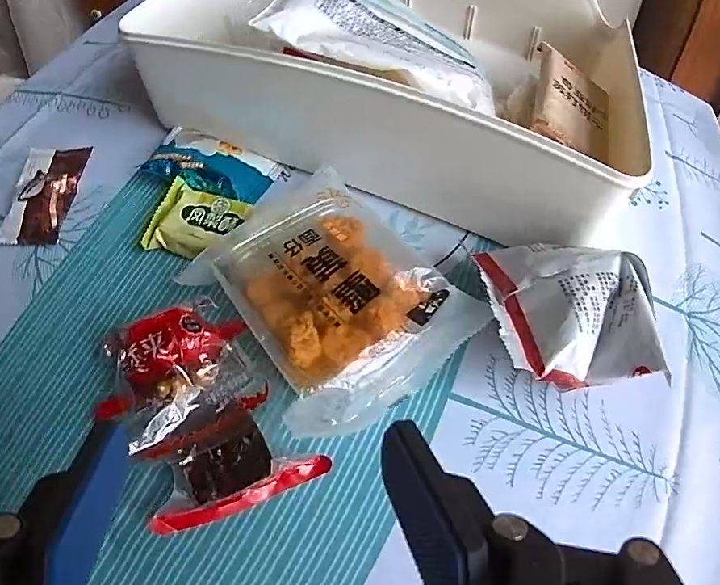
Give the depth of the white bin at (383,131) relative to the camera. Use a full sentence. Measured from the camera, the white bin at (383,131) is 23.9 centimetres away.
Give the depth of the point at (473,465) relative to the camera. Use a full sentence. Measured from the camera, the point at (473,465) is 21.5 centimetres away.
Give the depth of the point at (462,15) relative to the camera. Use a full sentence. Measured from the camera, the point at (462,15) is 38.5 centimetres away.
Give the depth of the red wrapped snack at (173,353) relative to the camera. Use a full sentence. Measured from the camera, the red wrapped snack at (173,353) is 19.4 centimetres away.
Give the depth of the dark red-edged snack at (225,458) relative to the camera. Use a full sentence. Measured from the camera, the dark red-edged snack at (225,458) is 18.9 centimetres away.
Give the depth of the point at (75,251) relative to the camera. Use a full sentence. Measured from the camera, the point at (75,251) is 25.6 centimetres away.
